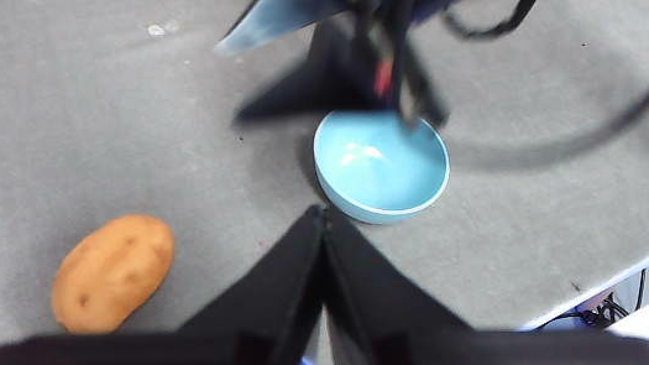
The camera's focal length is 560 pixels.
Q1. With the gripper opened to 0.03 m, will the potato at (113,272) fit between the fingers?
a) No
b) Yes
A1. a

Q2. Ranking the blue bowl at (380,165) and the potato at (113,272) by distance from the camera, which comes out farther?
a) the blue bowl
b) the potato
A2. a

